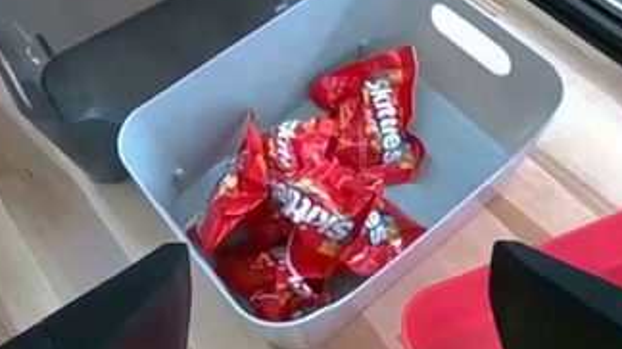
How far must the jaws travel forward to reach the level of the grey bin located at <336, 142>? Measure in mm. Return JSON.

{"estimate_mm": 255}

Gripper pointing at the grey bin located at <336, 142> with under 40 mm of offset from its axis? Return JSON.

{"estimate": false}

